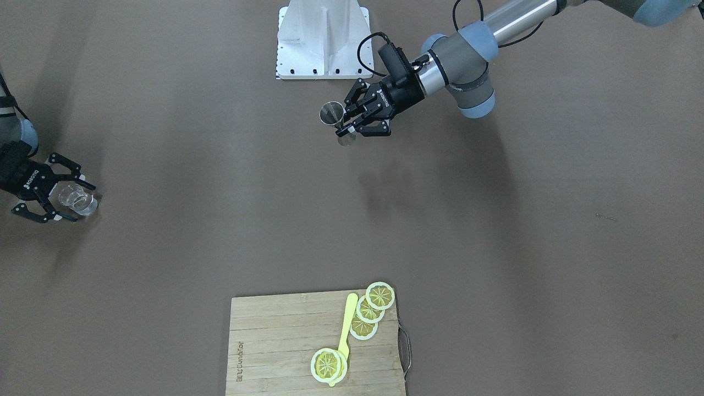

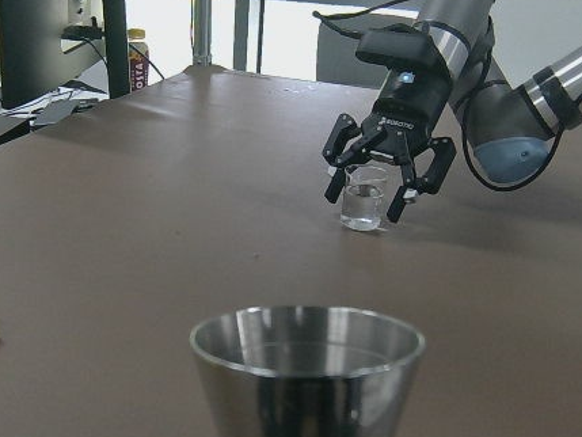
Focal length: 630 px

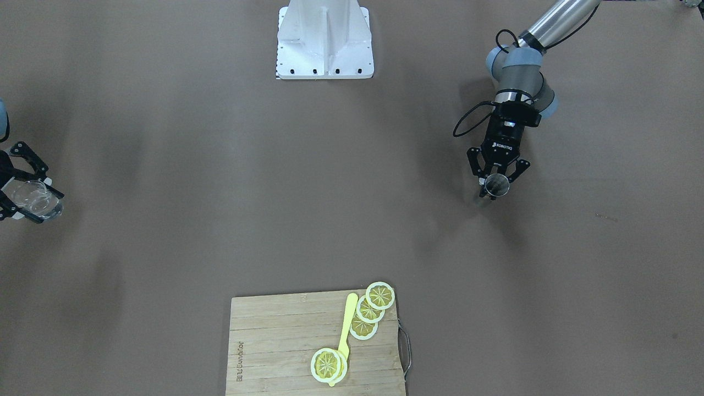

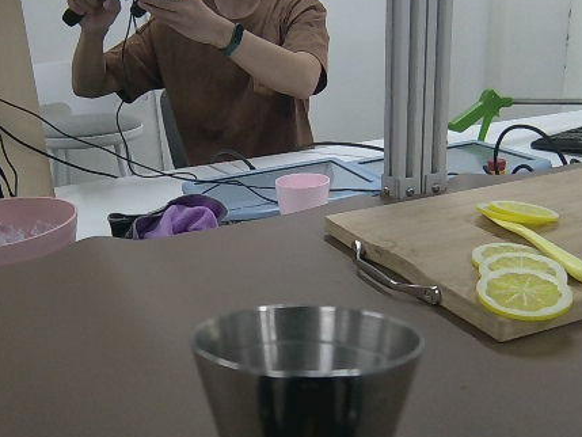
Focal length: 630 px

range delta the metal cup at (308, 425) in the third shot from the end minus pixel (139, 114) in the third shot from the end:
-34.8 in
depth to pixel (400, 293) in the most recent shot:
18.9 in
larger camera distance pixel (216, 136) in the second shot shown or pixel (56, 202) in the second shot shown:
pixel (216, 136) in the second shot shown
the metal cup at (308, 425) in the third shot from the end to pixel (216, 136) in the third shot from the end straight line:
32.9 in
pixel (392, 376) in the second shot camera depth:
7.0 in
